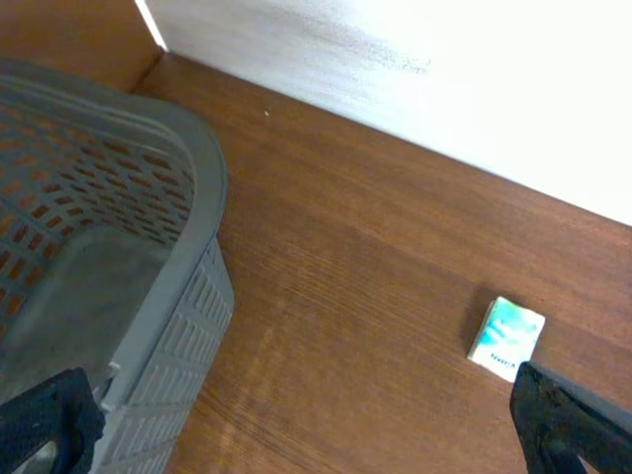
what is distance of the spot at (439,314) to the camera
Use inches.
The estimated depth of the spot at (439,314) from the camera is 19.6 inches.
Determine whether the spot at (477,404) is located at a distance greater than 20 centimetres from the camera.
yes
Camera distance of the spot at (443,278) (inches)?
In this image, the depth of the spot at (443,278) is roughly 20.3 inches.
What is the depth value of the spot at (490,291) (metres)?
From the lens, the spot at (490,291) is about 0.506 metres away.
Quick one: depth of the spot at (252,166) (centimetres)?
From the viewpoint of this photo, the spot at (252,166) is 58.9 centimetres away.
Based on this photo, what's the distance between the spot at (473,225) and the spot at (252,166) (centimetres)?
The estimated distance from the spot at (252,166) to the spot at (473,225) is 30.1 centimetres.
